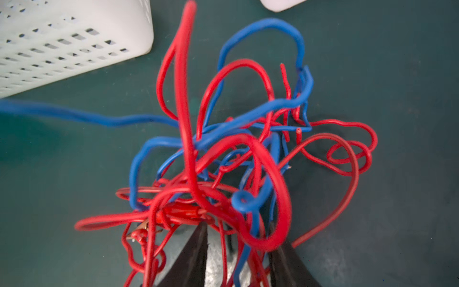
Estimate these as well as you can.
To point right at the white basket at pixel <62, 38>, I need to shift 11.8 centimeters left and 9.5 centimeters up.
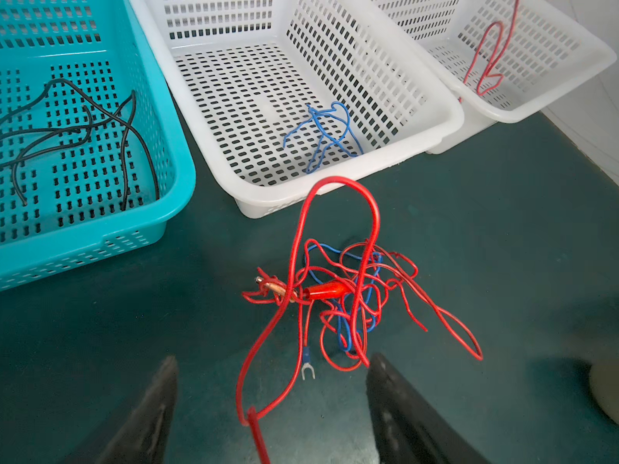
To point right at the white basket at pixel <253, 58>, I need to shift 2.1 centimeters left and 11.8 centimeters up.
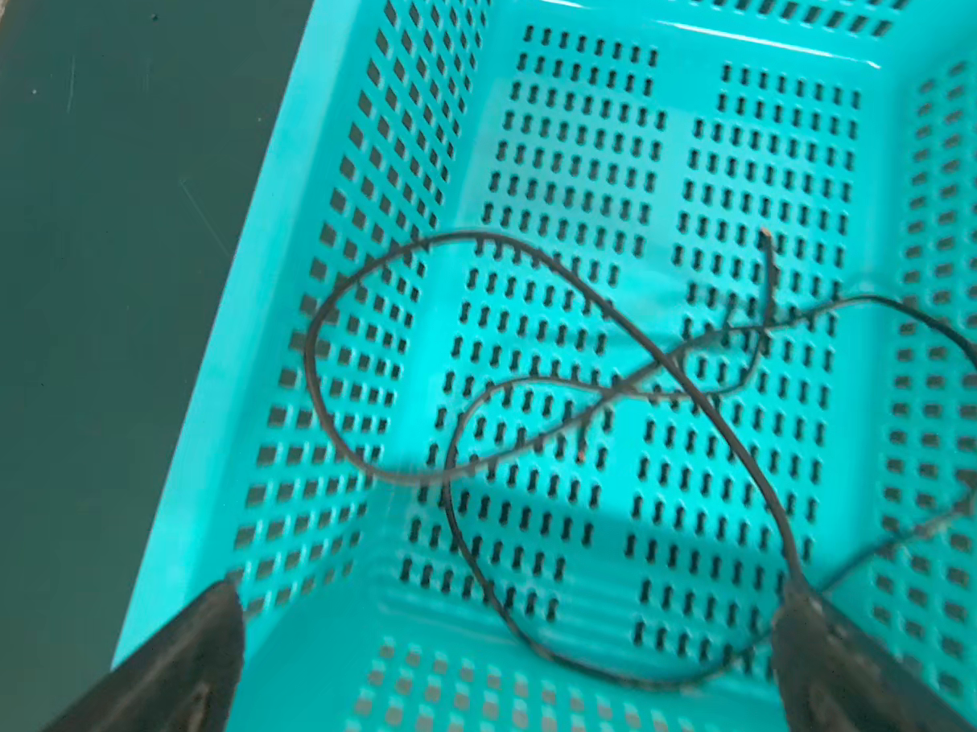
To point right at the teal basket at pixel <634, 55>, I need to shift 6.9 centimeters right and 7.2 centimeters up.
